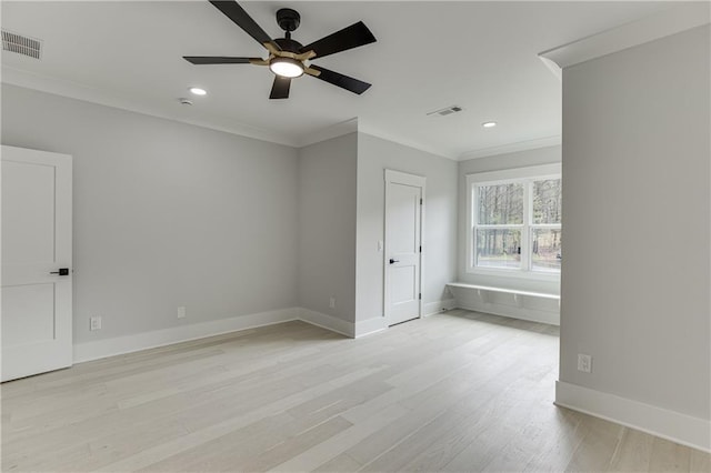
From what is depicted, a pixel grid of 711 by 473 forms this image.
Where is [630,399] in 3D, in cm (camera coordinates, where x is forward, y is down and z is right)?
(226, 111, 187)

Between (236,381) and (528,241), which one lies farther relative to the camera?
(528,241)

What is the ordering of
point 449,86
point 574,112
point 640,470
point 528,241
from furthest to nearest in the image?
point 528,241, point 449,86, point 574,112, point 640,470

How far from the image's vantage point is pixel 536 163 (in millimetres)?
5043

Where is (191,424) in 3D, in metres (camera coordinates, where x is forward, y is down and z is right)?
(2.27, 1.28, -1.12)

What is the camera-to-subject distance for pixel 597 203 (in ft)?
7.91

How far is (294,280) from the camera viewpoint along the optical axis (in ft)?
16.6

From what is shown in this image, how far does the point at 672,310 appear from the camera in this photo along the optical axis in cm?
212

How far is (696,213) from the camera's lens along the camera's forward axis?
206 centimetres

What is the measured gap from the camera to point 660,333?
2.16 m

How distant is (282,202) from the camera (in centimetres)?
490

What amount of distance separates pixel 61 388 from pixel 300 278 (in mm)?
2852

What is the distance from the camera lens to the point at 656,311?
2184mm

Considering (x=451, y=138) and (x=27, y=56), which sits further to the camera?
(x=451, y=138)

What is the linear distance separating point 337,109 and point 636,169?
279cm

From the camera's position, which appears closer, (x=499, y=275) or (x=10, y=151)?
(x=10, y=151)

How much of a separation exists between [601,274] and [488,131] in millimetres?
2733

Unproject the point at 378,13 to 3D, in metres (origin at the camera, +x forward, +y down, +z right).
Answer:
(2.11, -1.41, 0.14)

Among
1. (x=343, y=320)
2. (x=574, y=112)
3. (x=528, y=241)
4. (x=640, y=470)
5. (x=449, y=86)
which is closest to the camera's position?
(x=640, y=470)

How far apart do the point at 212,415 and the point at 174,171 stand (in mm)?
2778

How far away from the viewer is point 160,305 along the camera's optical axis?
12.5ft

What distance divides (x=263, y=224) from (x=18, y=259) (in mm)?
2459

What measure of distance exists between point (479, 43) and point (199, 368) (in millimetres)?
3680
